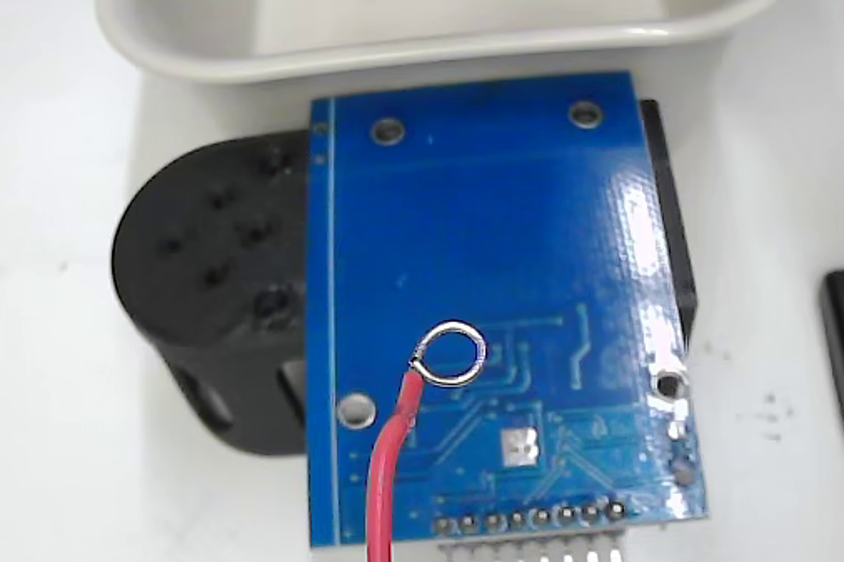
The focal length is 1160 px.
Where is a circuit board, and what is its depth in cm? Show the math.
Position in the image: (494, 207)
Edges: (308, 328), (673, 294)
Span in the image = sqrt((673 - 308)^2 + (328 - 294)^2) = 367 px
True span: about 8.5 cm
Distance = focal length * true span / span in the image = 1160 * 8.5 / 367 = 26.9 cm
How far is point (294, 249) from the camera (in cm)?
28.1
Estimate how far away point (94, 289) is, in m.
0.370
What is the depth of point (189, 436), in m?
0.344
